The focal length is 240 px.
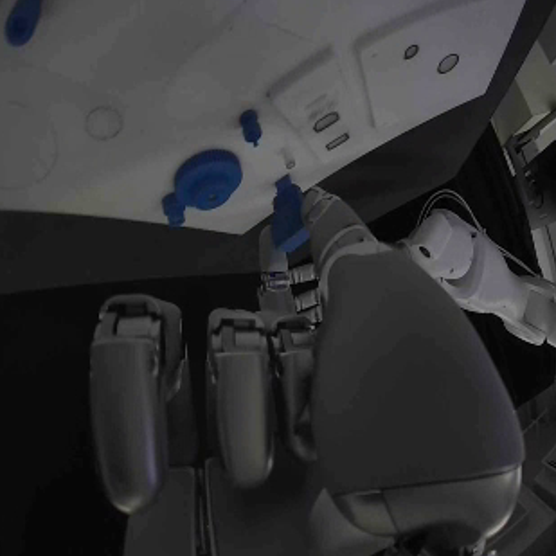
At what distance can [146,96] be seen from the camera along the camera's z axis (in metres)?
0.12

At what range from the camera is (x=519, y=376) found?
80.4 centimetres

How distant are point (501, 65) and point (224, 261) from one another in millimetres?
487

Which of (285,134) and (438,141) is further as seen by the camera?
(438,141)

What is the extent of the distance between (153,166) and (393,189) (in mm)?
441

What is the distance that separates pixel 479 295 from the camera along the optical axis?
10.88 inches

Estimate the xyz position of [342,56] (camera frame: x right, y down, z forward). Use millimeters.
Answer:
(39, -126, 139)

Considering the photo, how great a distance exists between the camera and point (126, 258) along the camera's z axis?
0.927 ft

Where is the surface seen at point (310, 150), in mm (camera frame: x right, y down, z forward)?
(31, -108, 240)

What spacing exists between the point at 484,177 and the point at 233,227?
56.18 inches

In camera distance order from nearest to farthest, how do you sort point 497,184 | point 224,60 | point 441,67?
point 224,60, point 441,67, point 497,184

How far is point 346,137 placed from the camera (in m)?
0.22

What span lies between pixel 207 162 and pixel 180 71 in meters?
0.08

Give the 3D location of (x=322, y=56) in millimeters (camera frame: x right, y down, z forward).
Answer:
(25, -120, 136)

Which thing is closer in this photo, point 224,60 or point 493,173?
point 224,60

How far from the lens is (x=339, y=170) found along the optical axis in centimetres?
30.7

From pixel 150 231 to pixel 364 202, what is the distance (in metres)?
0.39

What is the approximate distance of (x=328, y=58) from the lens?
0.450ft

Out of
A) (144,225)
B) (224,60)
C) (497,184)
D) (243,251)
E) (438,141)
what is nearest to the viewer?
(224,60)

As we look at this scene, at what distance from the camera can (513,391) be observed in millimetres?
817

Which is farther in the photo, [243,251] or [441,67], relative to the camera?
[243,251]

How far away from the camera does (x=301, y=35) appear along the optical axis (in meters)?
0.12

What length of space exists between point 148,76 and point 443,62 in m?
0.22
